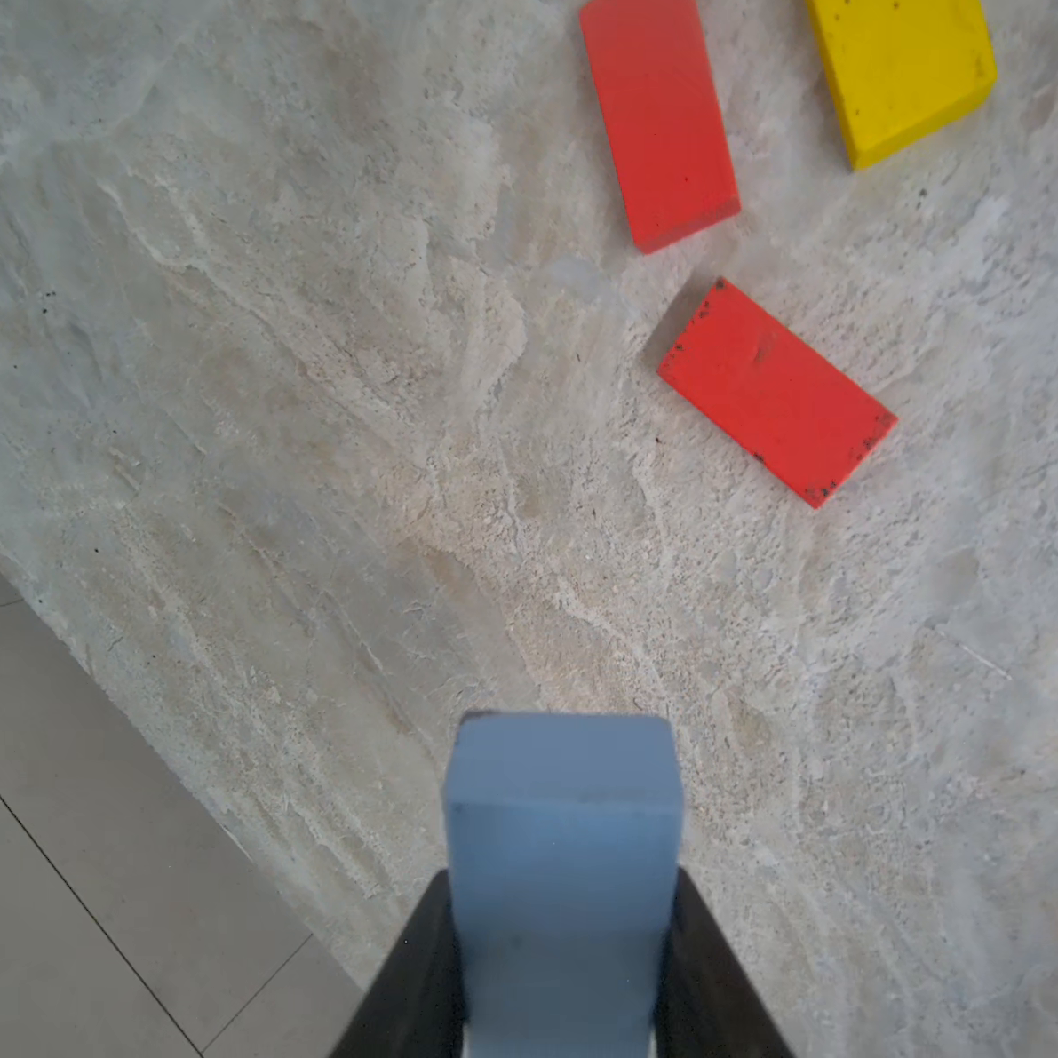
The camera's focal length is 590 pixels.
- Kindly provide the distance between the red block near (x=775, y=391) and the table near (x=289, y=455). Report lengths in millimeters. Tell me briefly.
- Roughly 195 mm.
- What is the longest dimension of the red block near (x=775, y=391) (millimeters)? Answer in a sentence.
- It measures roughly 59 mm.
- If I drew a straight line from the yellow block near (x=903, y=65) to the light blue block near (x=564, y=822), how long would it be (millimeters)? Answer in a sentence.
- My estimate is 170 mm.
